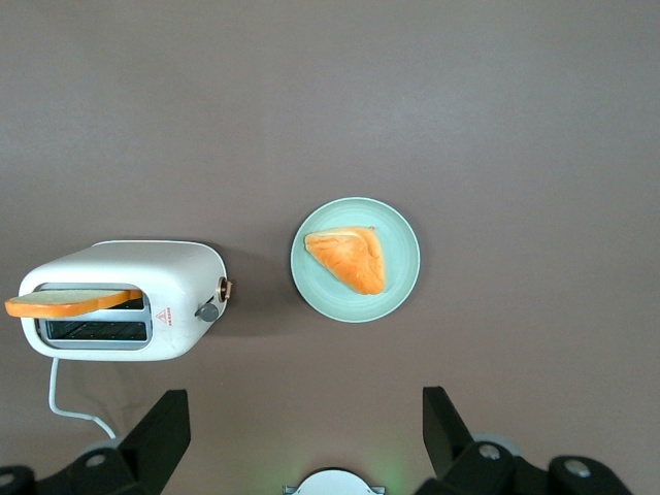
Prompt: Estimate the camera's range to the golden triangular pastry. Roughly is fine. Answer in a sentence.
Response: The photo places the golden triangular pastry at a depth of 59 cm.

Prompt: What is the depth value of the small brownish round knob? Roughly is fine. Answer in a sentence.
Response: The photo places the small brownish round knob at a depth of 61 cm.

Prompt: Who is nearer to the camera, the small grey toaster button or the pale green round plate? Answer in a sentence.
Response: In the comparison between the small grey toaster button and the pale green round plate, the closer to the camera is the small grey toaster button.

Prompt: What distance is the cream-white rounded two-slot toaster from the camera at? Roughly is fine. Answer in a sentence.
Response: The photo places the cream-white rounded two-slot toaster at a depth of 49 cm.

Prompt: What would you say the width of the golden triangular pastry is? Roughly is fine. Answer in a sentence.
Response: To fit around the golden triangular pastry, the fingers should spread 10 cm.

